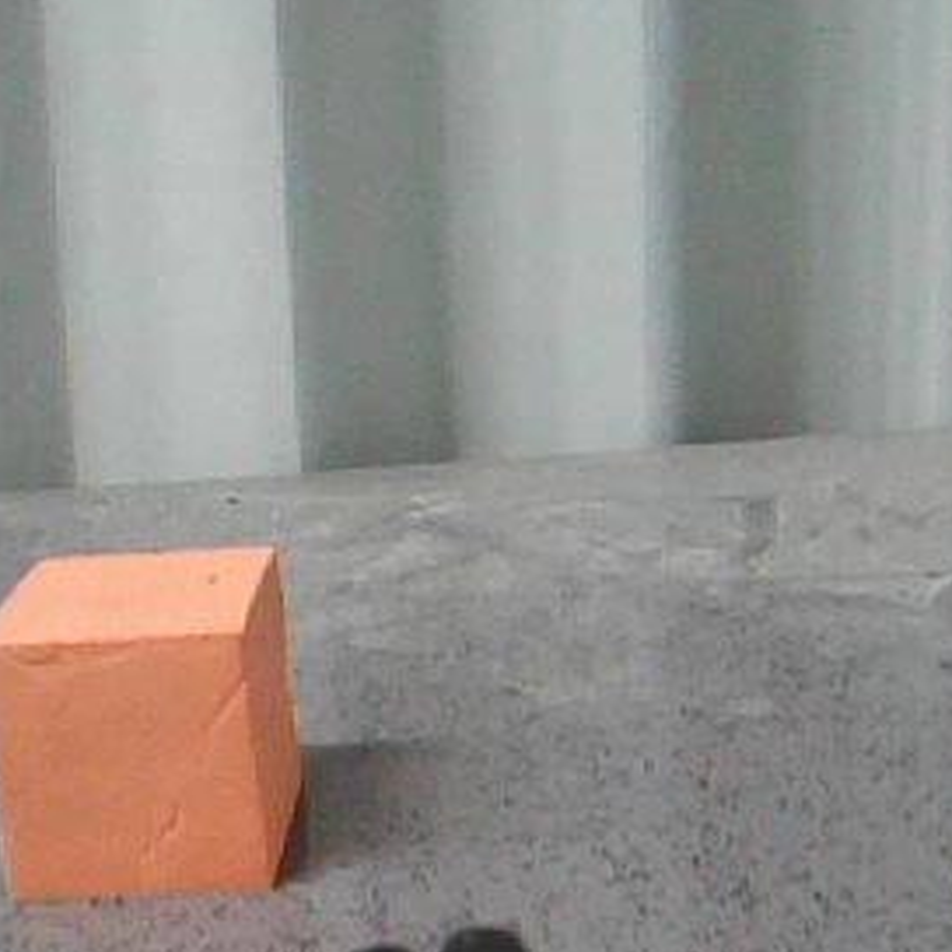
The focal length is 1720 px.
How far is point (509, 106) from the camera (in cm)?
69.5
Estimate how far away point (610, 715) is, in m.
0.467
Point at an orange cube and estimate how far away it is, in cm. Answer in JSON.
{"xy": [131, 673], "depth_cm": 37.2}
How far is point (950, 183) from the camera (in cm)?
70.5
